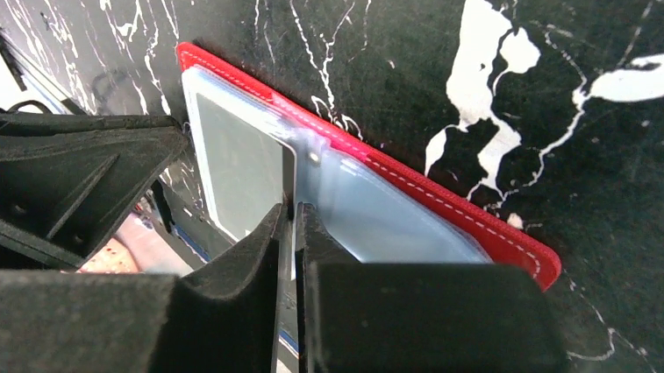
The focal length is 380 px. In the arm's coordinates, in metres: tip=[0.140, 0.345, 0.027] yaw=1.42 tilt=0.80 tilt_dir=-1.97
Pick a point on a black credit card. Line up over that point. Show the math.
Black credit card: at (246, 164)
Spot straight below the gripper: (293, 209)
Offset right in the image ≈ -0.027 m
Offset up in the image ≈ 0.008 m
Image right, in the arm's axes = (cos(yaw), sin(yaw)) = (cos(1.42), sin(1.42)) = (0.150, 0.989)
Image up, in the arm's axes = (-sin(yaw), cos(yaw)) = (-0.989, 0.150)
Move = offset right × image right + offset up × image up = -0.027 × (0.150, 0.989) + 0.008 × (-0.989, 0.150) = (-0.012, -0.026) m
Goal = tip + move = (0.140, 0.345) + (-0.012, -0.026) = (0.128, 0.319) m
Length of the move = √((-0.012)² + (-0.026)²) = 0.029 m
Lined up before moving (within 0.02 m)? 0.029 ≥ 0.02, so no
